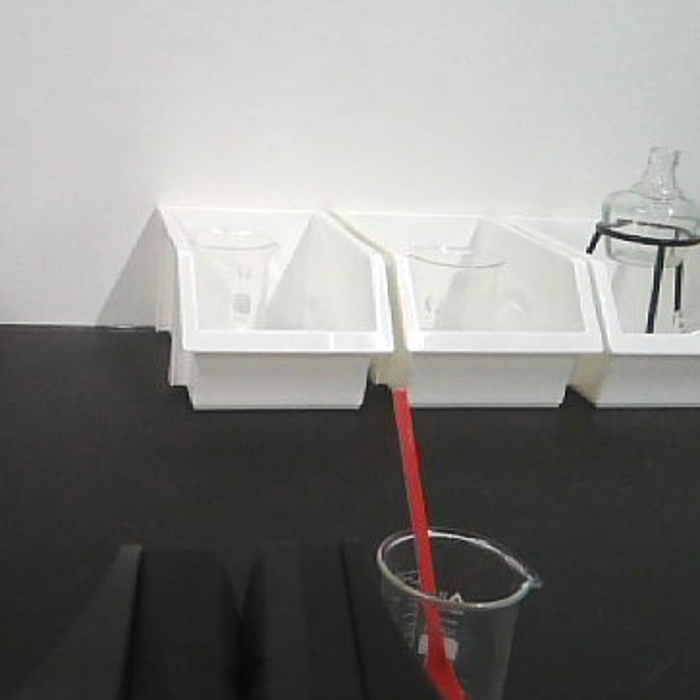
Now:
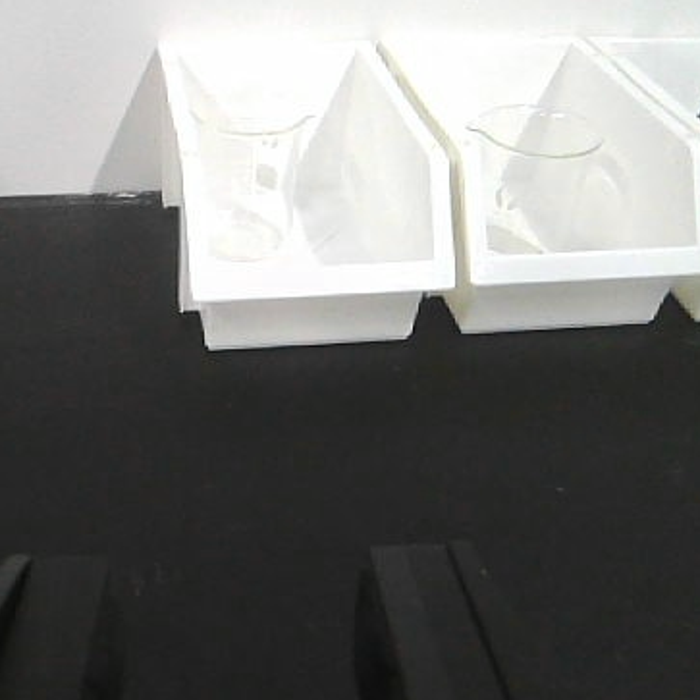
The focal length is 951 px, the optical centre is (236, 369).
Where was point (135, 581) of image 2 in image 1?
[133, 530]
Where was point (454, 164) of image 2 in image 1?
[389, 266]
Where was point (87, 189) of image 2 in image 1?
[92, 322]
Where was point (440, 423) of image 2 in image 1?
[387, 454]
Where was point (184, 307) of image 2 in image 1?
[174, 381]
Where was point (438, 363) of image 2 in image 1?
[383, 424]
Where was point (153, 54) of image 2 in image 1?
[153, 212]
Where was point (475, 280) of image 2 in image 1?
[410, 348]
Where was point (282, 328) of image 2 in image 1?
[255, 390]
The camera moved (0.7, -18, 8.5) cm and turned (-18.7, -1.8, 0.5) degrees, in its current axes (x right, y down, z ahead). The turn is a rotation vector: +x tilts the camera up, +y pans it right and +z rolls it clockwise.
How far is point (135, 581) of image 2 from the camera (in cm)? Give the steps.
In image 1: (133, 530)
Lens distortion: small
Corrected for the turn = (133, 530) rotated by (18.7, 1.8, -0.5) degrees = (164, 218)
Parallax in y = 218 − 581 = -363 px
Pixels from centre = 218 − 369 = -151 px
Depth = (focal length × move down − pixels from centre × move ahead) / parallax = (951 × (-18) − (-151) × 8.5) / (-363) = (-17118 − (-1283.5)) / (-363) = -15834.5 / (-363) = 43.6 cm
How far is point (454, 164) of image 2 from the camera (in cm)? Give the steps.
In image 1: (389, 266)
Lens distortion: small
Corrected for the turn = (389, 266) rotated by (18.7, 1.8, -0.5) degrees = (434, -75)
Parallax in y = -75 − 164 = -239 px
Pixels from centre = -75 − 369 = -444 px
Depth = (focal length × move down − pixels from centre × move ahead) / parallax = (951 × (-18) − (-444) × 8.5) / (-239) = (-17118 − (-3774)) / (-239) = -13344 / (-239) = 55.8 cm
